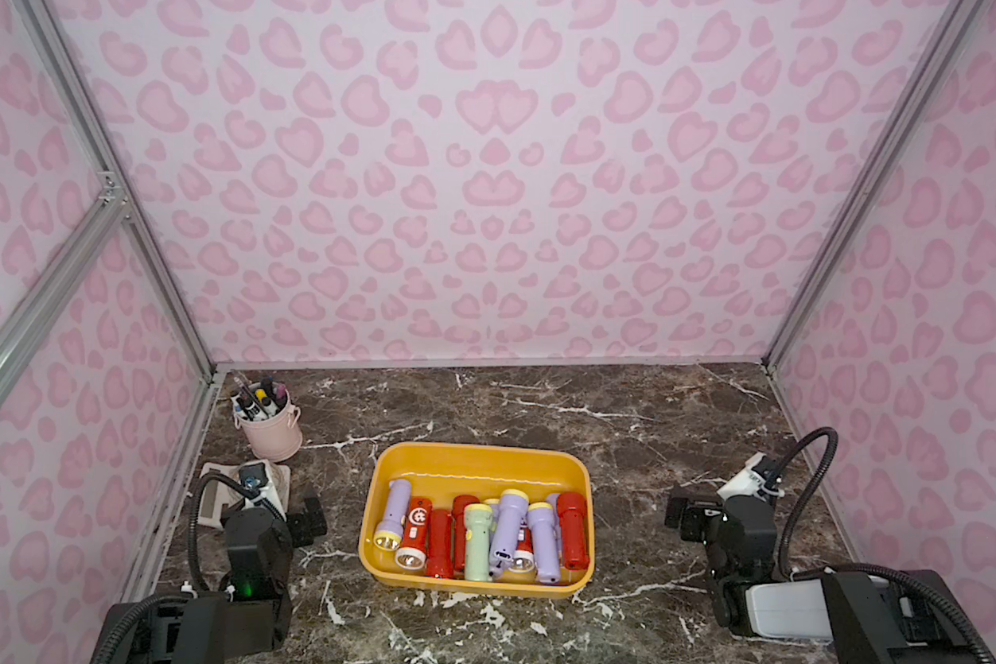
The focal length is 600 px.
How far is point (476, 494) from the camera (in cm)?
99.7
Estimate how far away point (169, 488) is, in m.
1.105
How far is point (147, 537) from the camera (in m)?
1.041
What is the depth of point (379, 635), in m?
0.882
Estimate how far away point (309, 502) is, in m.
0.855
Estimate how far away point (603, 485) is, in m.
1.042
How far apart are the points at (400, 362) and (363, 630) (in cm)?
57.6
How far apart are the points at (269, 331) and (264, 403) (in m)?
0.274
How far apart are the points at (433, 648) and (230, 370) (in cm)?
71.8
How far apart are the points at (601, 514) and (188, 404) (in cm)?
85.1
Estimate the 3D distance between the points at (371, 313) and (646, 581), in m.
0.698
